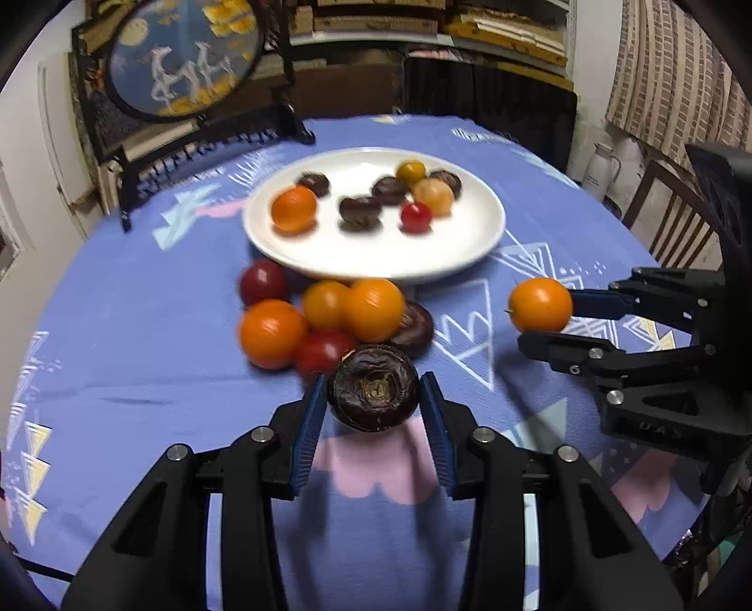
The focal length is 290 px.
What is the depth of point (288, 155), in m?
0.446
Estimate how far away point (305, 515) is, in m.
0.119
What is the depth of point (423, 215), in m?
0.250
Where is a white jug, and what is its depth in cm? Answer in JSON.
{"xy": [599, 175], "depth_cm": 93.6}
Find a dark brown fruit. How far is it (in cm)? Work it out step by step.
Location: (374, 382)
Edges: (373, 344), (373, 431)
Size in the image = 431 - 344 = 87 px
True size ≈ 3.8 cm
Depth = focal length * true size / size in the image = 290 * 3.8 / 87 = 12.7 cm
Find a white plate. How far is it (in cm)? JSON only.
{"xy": [460, 238], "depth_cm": 25.9}
